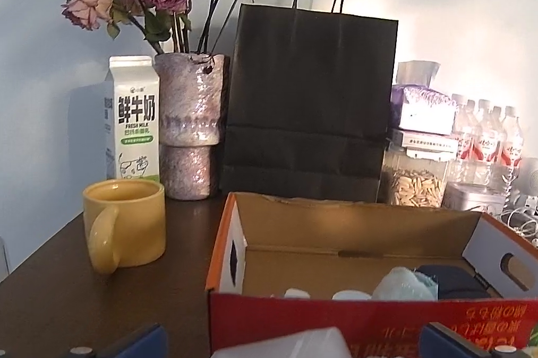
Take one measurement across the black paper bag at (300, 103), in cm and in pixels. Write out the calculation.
Real span ≈ 25.6 cm
Endpoints: (228, 97), (391, 112)
Apparent span = sqrt((391 - 228)^2 + (112 - 97)^2) = 164 px
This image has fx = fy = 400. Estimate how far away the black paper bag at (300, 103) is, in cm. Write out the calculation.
Distance from the camera = focal length * real span / apparent span = 400 * 25.6 / 164 = 62.4 cm
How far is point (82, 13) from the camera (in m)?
0.412
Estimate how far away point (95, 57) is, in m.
0.646
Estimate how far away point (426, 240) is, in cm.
49.2
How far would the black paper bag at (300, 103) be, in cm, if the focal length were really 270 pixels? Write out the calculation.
Distance from the camera = focal length * real span / apparent span = 270 * 25.6 / 164 = 42.1 cm
